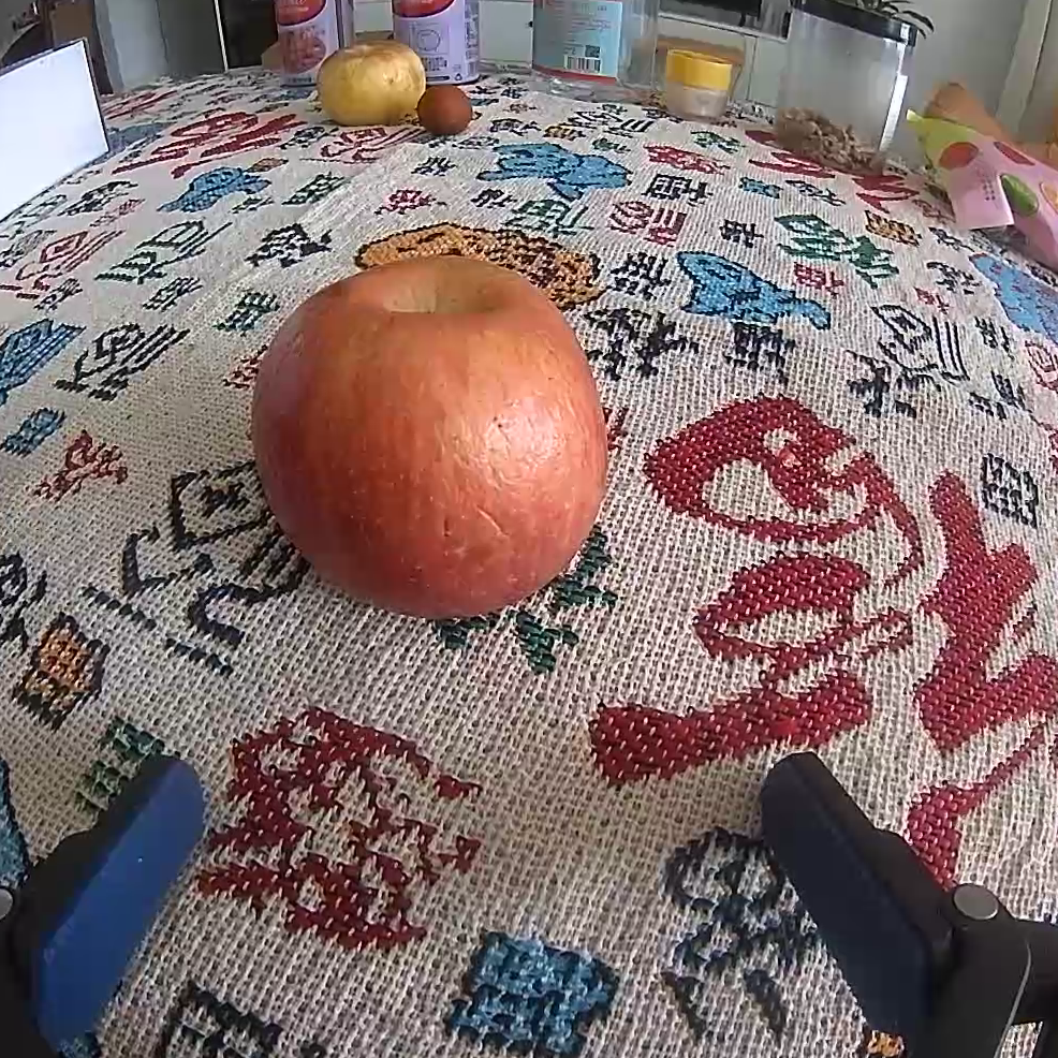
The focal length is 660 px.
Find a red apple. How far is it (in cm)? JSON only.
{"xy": [430, 444], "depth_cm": 9.4}
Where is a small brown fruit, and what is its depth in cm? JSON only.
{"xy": [445, 109], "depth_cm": 29.7}
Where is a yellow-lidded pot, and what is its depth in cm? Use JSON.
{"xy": [701, 81], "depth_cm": 33.0}
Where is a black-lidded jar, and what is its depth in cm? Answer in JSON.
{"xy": [843, 81], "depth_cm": 28.0}
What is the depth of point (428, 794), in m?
0.11
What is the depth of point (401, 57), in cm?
30.1
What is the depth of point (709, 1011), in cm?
8.6
